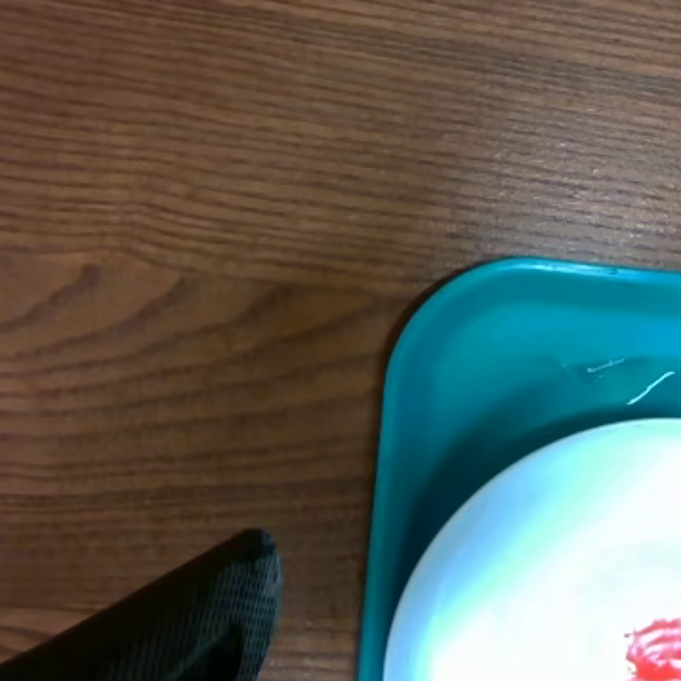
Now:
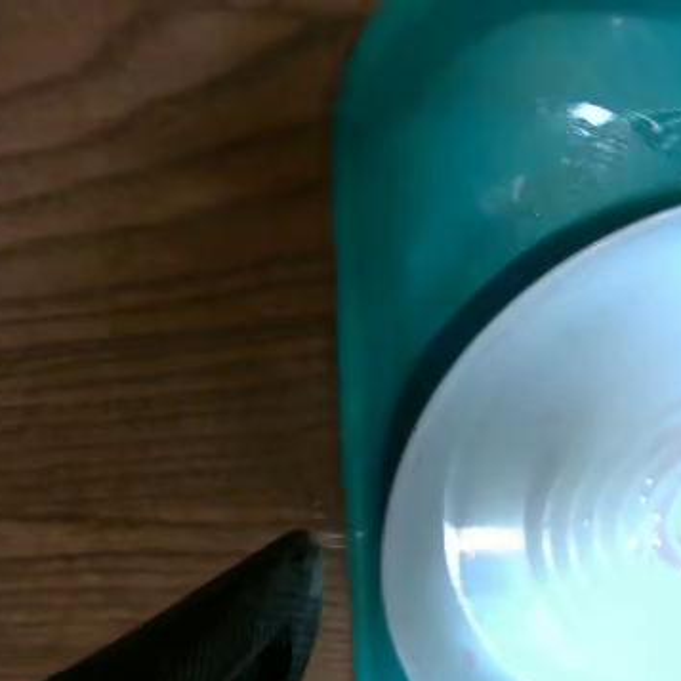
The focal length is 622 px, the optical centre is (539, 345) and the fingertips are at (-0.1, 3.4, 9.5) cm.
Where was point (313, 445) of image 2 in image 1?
[343, 571]
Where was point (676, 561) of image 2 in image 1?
[598, 677]
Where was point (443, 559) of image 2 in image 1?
[428, 660]
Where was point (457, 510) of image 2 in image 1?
[441, 622]
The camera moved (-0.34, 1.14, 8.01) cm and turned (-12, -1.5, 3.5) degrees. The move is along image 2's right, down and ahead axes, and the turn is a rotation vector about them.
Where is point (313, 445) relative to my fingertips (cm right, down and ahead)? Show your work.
Same point in image 1: (343, 571)
Lens distortion: small
Corrected for the turn = (343, 571) rotated by (12, 1.5, -3.5) degrees = (380, 441)
Parallax in x = 380 - 313 = 67 px
Pixels from centre = 380 - 539 = -159 px
Depth = (focal length · move right - pixels from centre · move ahead) / parallax = (622 · (-0.34) - (-159) · 8.01) / 67 = (-211.48 - (-1273.59)) / 67 = 1062.11 / 67 = 15.9 cm
Right of the camera = (x - centre x) · depth / focal length = (313 - 539) · 15.9 / 622 = -5.8 cm
Down from the camera = (y - centre y) · depth / focal length = (445 - 345) · 15.9 / 622 = 2.6 cm
Offset = (right, down, depth) - fingertips = (-5.8, 2.6, 15.9) - (-0.1, 3.4, 9.5) = (-5.7, -0.8, 6.4) cm
Between the fingers? no
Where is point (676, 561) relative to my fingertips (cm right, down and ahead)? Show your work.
Same point in image 1: (598, 677)
Lens distortion: small
Corrected for the turn = (598, 677) rotated by (12, 1.5, -3.5) degrees = (624, 521)
Parallax in x = 624 - 676 = -52 px
Pixels from centre = 624 - 539 = 85 px
Depth = (focal length · move right - pixels from centre · move ahead) / parallax = (622 · (-0.34) - 85 · 8.01) / (-52) = (-211.48 - 680.85) / (-52) = -892.33 / (-52) = 17.2 cm
Right of the camera = (x - centre x) · depth / focal length = (676 - 539) · 17.2 / 622 = 3.8 cm
Down from the camera = (y - centre y) · depth / focal length = (561 - 345) · 17.2 / 622 = 6.0 cm
Offset = (right, down, depth) - fingertips = (3.8, 6.0, 17.2) - (-0.1, 3.4, 9.5) = (3.9, 2.6, 7.7) cm
Between the fingers? no
